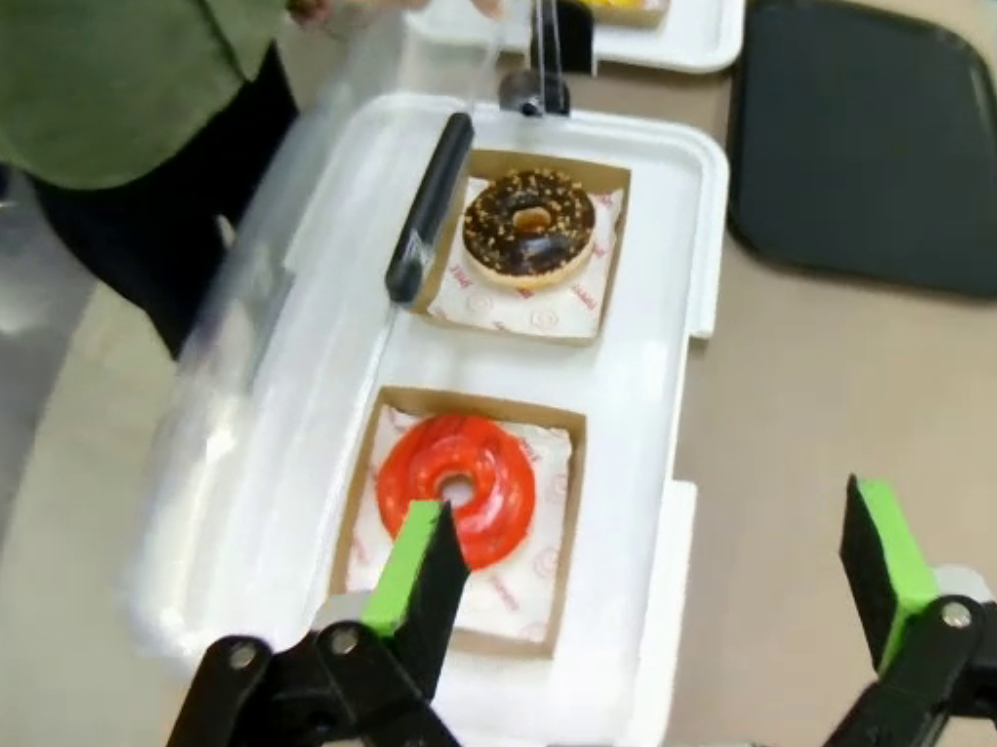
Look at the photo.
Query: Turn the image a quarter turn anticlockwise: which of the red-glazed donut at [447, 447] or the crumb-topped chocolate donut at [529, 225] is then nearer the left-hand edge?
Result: The crumb-topped chocolate donut
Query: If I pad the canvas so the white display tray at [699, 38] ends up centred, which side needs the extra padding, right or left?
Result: Right
